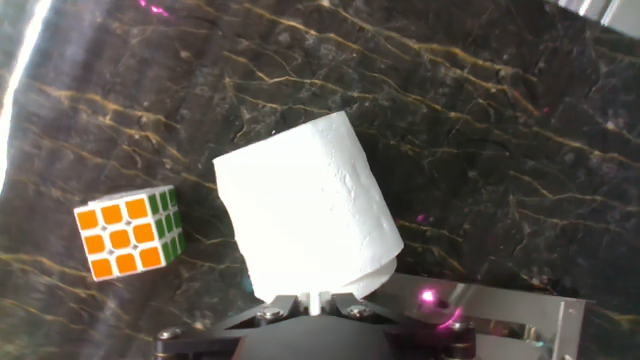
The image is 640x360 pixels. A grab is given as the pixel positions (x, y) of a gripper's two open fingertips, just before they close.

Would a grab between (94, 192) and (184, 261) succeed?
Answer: Yes

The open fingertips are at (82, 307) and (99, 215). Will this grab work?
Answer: No

